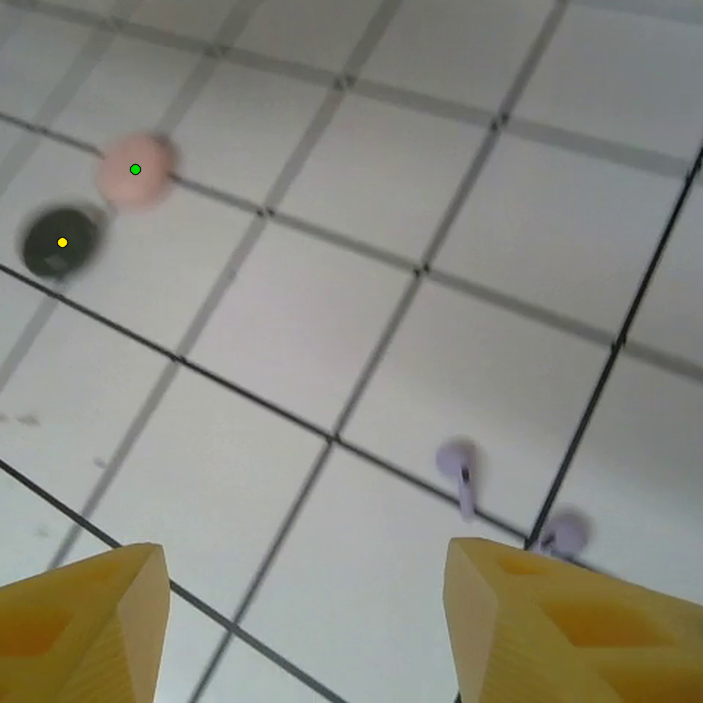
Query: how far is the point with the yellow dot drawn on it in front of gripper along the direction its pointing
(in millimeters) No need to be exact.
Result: 275 mm
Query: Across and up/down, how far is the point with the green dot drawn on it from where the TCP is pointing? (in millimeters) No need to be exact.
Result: left by 99 mm; up by 18 mm
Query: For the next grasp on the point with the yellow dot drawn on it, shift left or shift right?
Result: left
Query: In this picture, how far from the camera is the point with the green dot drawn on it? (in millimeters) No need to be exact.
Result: 353 mm
